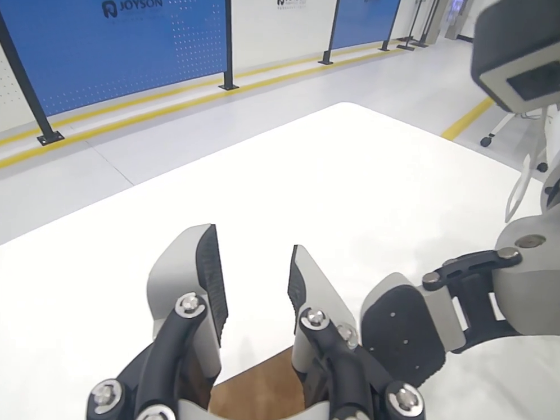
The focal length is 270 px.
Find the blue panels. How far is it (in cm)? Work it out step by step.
Location: (110, 36)
Edge pixels: (0, 42), (226, 34)
Span in pixels = sqrt((226 - 0)^2 + (42 - 34)^2) = 226 px
Actual span ≈ 148.8 cm
Depth = focal length * actual span / span in pixels = 270 * 148.8 / 226 = 177.8 cm
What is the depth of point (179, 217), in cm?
34.7
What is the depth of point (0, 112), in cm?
148.4
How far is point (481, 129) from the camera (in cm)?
214.3
